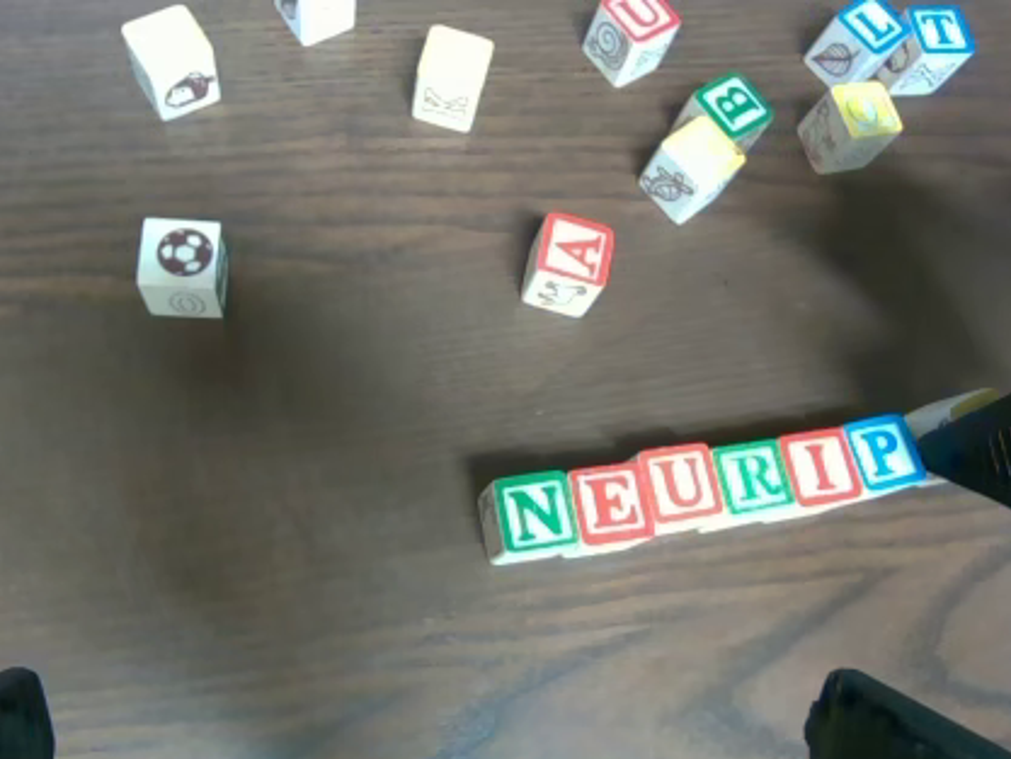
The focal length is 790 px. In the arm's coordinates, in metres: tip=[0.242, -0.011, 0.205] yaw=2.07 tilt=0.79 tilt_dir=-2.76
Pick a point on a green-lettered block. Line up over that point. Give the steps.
Green-lettered block: pixel (527, 500)
Going straight down, the gripper lands at: (349, 709)
Gap right in the picture ~ 0.063 m
Gap up in the picture ~ 0.076 m
Picture right, in the arm's axes = (cos(yaw), sin(yaw)) = (cos(2.07), sin(2.07)) = (-0.479, 0.878)
Picture up, in the arm's axes = (-sin(yaw), cos(yaw)) = (-0.878, -0.479)
Move = gap right * picture right + gap up * picture up = 0.063 * (-0.479, 0.878) + 0.076 * (-0.878, -0.479) = (-0.097, 0.019) m
Goal = tip + move = (0.242, -0.011) + (-0.097, 0.019) = (0.145, 0.008) m
Length of the move = sqrt((-0.097)**2 + 0.019**2) = 0.099 m
Lined up before the move (within 0.02 m)? 0.099 >= 0.02, so no
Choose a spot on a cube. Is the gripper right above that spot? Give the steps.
Cube: pixel (183, 258)
Going straight down, the gripper lands at: (349, 709)
Gap right in the picture ~ -0.073 m
Gap up in the picture ~ 0.166 m
Picture right, in the arm's axes = (cos(yaw), sin(yaw)) = (cos(2.07), sin(2.07)) = (-0.479, 0.878)
Picture up, in the arm's axes = (-sin(yaw), cos(yaw)) = (-0.878, -0.479)
Move = gap right * picture right + gap up * picture up = -0.073 * (-0.479, 0.878) + 0.166 * (-0.878, -0.479) = (-0.111, -0.144) m
Goal = tip + move = (0.242, -0.011) + (-0.111, -0.144) = (0.131, -0.155) m
Length of the move = sqrt((-0.111)**2 + (-0.144)**2) = 0.182 m
Lined up (within 0.02 m)? 0.182 >= 0.02, so no
